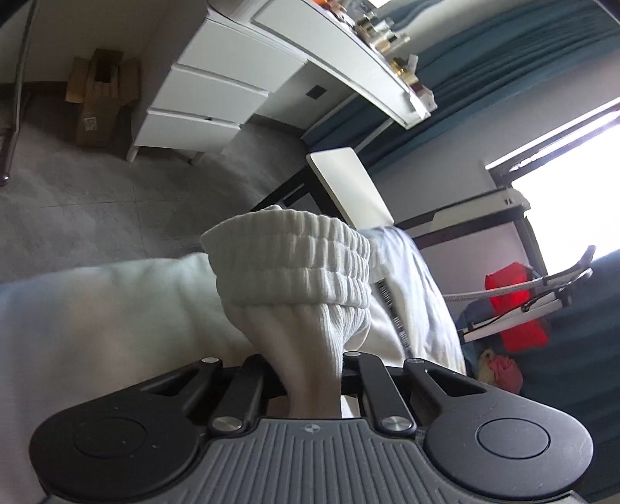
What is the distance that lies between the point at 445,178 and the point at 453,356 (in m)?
1.341

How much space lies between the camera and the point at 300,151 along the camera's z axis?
5.517ft

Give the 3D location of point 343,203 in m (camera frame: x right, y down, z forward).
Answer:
(0.095, -0.205, 0.885)

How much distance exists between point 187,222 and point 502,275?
49.11 inches

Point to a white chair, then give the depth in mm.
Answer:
[348, 186], 962 mm

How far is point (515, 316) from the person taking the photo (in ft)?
2.654

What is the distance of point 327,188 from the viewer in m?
0.868

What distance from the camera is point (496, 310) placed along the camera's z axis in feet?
3.095

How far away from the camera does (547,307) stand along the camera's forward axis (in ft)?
2.366

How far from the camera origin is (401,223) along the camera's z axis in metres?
1.149

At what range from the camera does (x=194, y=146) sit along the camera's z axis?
2.997 feet

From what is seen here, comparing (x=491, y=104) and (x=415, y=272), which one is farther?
(x=491, y=104)

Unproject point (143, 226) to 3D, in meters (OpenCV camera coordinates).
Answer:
(-0.549, -0.137, 0.813)

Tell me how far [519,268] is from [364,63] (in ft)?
3.224

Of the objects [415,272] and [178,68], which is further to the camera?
[178,68]

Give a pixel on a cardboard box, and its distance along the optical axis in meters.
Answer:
[101, 101], 0.591 meters

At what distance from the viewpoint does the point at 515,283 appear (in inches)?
35.86

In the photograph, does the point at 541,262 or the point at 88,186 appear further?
the point at 541,262

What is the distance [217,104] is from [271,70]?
0.196m

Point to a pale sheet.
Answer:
[97, 310]
